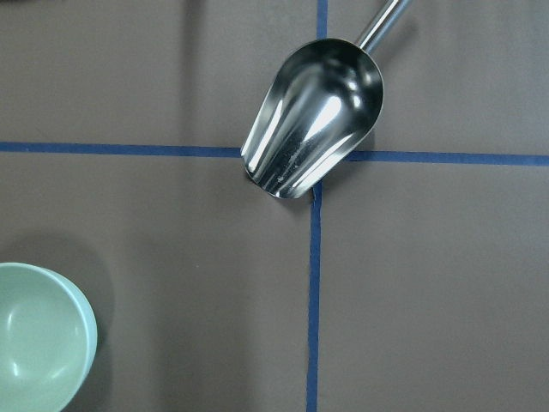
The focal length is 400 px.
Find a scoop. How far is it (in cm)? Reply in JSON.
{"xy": [321, 107], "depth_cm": 36.2}
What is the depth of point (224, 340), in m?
0.38
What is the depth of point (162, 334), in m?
0.38
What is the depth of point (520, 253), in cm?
37.0
